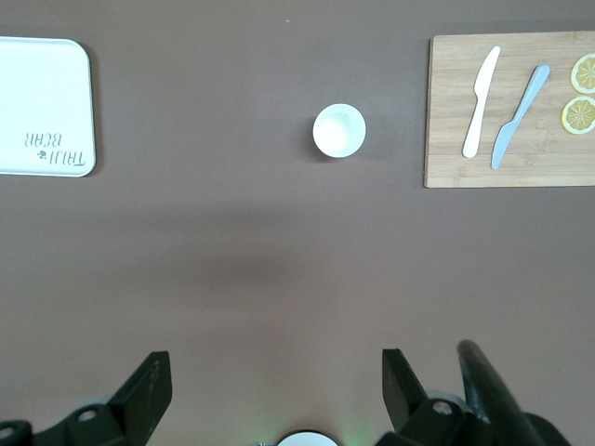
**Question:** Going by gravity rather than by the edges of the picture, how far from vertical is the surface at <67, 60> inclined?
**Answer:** approximately 88 degrees

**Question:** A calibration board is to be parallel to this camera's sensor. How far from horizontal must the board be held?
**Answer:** approximately 10 degrees

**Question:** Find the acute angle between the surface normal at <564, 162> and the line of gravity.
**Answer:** approximately 2 degrees

